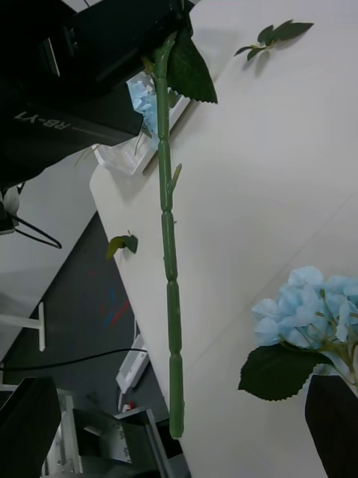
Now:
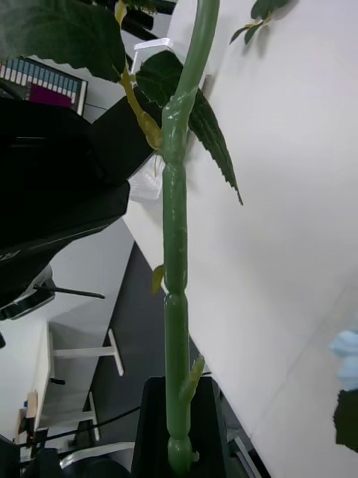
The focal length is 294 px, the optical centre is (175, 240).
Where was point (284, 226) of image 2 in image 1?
[240, 221]
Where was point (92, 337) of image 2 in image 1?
[20, 307]
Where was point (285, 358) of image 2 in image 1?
[212, 331]
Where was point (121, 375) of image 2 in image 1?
[41, 350]
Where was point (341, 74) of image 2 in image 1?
[315, 108]
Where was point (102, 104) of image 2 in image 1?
hidden
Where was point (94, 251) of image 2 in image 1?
[46, 219]
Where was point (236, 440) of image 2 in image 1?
[147, 411]
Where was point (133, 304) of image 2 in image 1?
[72, 282]
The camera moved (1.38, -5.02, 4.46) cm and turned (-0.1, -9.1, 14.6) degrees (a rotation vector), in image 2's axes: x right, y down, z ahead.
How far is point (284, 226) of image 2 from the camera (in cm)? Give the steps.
In image 1: (240, 221)
Lens distortion: small
Without the rotation = (240, 221) rotated by (0.1, 9.1, -14.6) degrees = (283, 197)
Shift in y = 197 - 226 = -29 px
Pixels from centre = 197 - 240 = -43 px
Depth = (focal length × move down - pixels from centre × move ahead) / shift = (294 × (-5.02) - (-43) × 4.46) / (-29) = (-1475.88 - (-191.78)) / (-29) = -1284.1 / (-29) = 44.3 cm
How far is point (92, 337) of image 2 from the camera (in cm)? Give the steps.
In image 1: (20, 307)
Lens distortion: small
Without the rotation = (20, 307) rotated by (0.1, 9.1, -14.6) degrees = (95, 331)
Shift in y = 331 - 337 = -6 px, too small to triangulate
Depth by eye ≈ 333.5 cm
